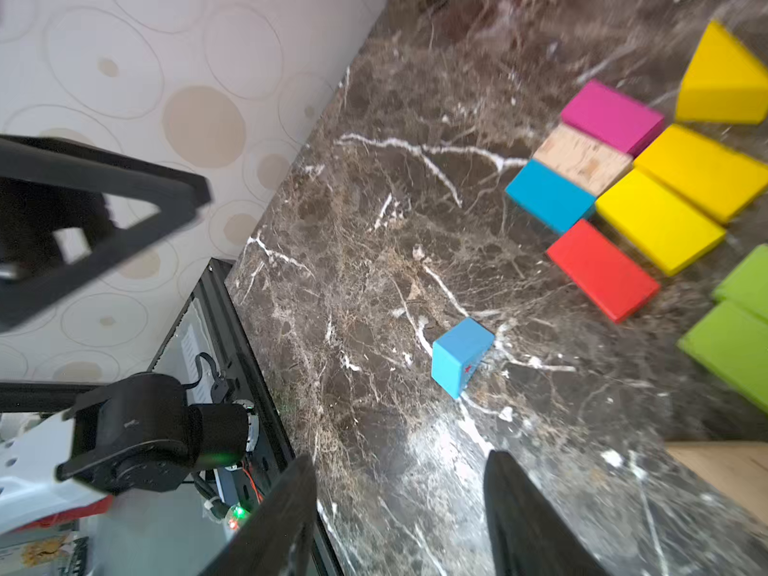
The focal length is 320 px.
**Must the jaws be moved left so they line up with the pink block at pixel (606,114)? Reply YES or NO.**
NO

**How much must you move, and which ways, to put your fingers on the bare wood block at pixel (571,152) (millimetres)? A rough figure will do. Digits only. Count left and up and forward as positive.**
(-120, 64, 187)

**wrist view, how much up or down to line the jaws with the pink block at pixel (606,114) (millimetres)? A rough figure will do. Digits only. Count up as positive.**
87

**Tell me the sideways distance I'd have to cover to line up with the blue block at pixel (459,349). Report lengths in millimetres. A rough figure will do. Digits only. Positive means left.**
-40

**Would the gripper still be short of the pink block at pixel (606,114) after advancing 440 mm in the direction it points? Reply YES or NO.**
NO

